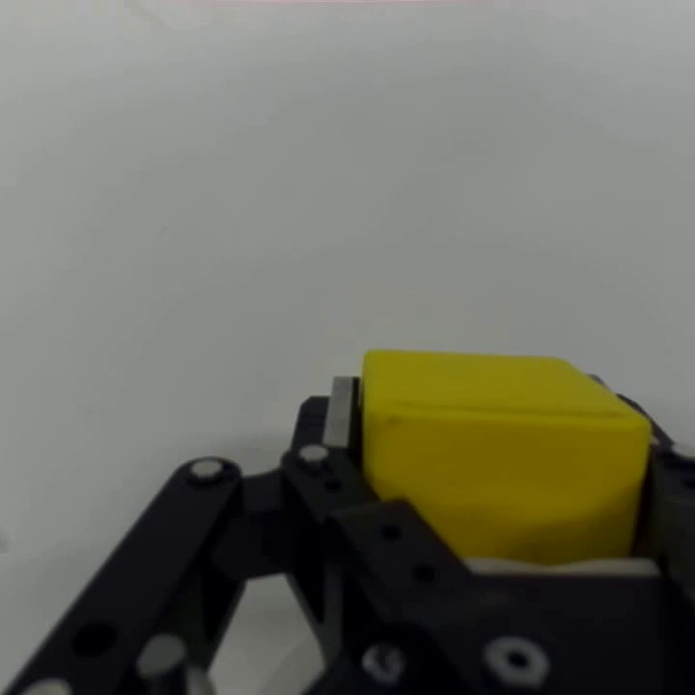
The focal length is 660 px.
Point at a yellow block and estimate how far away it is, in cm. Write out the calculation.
Location: (505, 442)
Edge pixels: (363, 452), (645, 465)
Size in the image = sqrt((645 - 363)^2 + (465 - 452)^2) = 282 px
True size: about 5.2 cm
Distance from the camera = focal length * true size / size in the image = 660 * 5.2 / 282 = 12.2 cm
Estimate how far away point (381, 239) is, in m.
0.22
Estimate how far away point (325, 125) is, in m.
0.21
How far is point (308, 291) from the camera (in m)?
0.22
